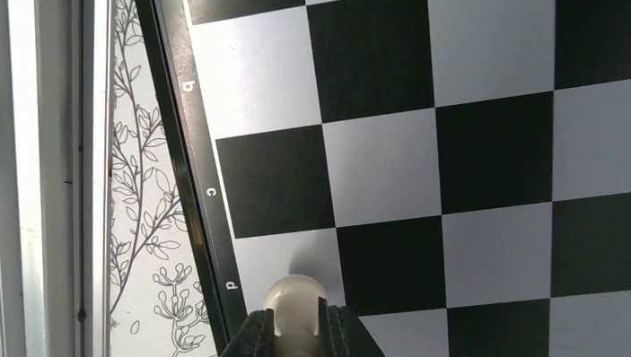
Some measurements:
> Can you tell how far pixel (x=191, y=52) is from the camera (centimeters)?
10.7 cm
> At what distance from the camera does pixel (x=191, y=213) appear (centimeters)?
11.8 cm
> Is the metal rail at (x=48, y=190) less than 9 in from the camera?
Yes
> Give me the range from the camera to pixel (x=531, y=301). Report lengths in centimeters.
12.2 cm
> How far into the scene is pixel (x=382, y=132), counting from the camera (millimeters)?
111 mm
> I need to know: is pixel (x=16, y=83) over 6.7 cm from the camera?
Yes
